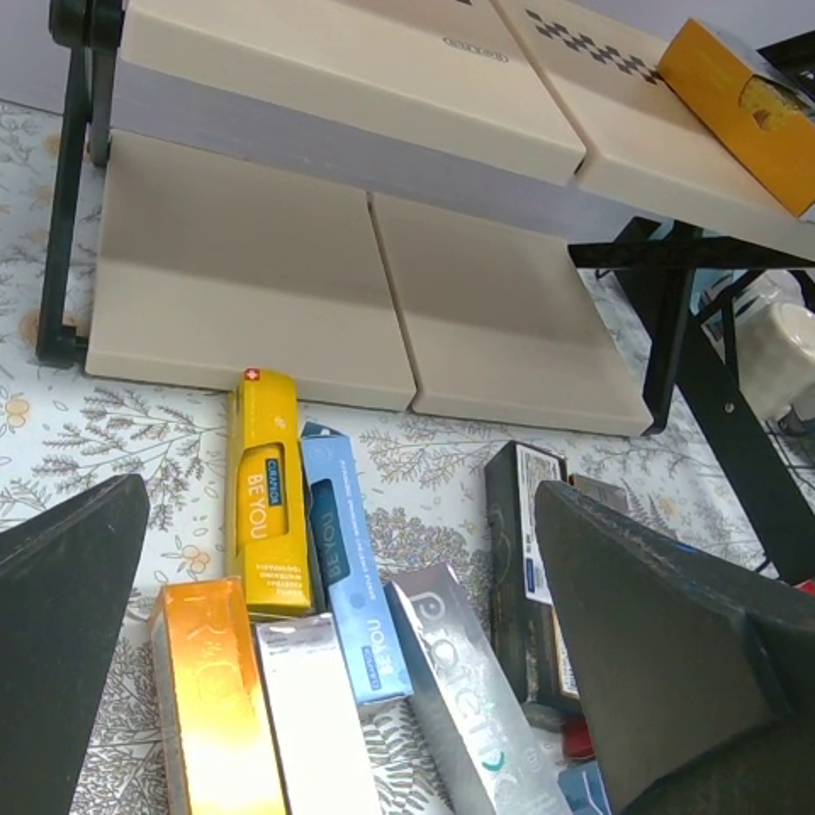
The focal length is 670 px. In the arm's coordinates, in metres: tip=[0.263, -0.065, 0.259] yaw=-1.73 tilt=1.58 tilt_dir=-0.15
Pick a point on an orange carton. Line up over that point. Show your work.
Orange carton: pixel (216, 730)
Spot straight below the gripper: (168, 730)
Gap right in the picture ≈ 0.018 m
Gap up in the picture ≈ -0.001 m
Picture right, in the arm's axes = (cos(yaw), sin(yaw)) = (cos(-1.73), sin(-1.73)) = (-0.159, -0.987)
Picture up, in the arm's axes = (-sin(yaw), cos(yaw)) = (0.987, -0.159)
Move = gap right × picture right + gap up × picture up = 0.018 × (-0.159, -0.987) + (-0.001) × (0.987, -0.159) = (-0.004, -0.018) m
Target = tip + move = (0.263, -0.065) + (-0.004, -0.018) = (0.259, -0.083) m
Length of the move = √((-0.004)² + (-0.018)²) = 0.018 m
Lined up before the move (within 0.02 m)? 0.018 < 0.02, so yes
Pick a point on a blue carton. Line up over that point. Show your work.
Blue carton: pixel (379, 678)
Spot straight below the gripper: (168, 730)
Gap right in the picture ≈ 0.101 m
Gap up in the picture ≈ 0.035 m
Picture right, in the arm's axes = (cos(yaw), sin(yaw)) = (cos(-1.73), sin(-1.73)) = (-0.159, -0.987)
Picture up, in the arm's axes = (-sin(yaw), cos(yaw)) = (0.987, -0.159)
Move = gap right × picture right + gap up × picture up = 0.101 × (-0.159, -0.987) + 0.035 × (0.987, -0.159) = (0.018, -0.105) m
Target = tip + move = (0.263, -0.065) + (0.018, -0.105) = (0.281, -0.170) m
Length of the move = √(0.018² + (-0.105)²) = 0.107 m
Lined up before the move (within 0.02 m)? 0.107 ≥ 0.02, so no
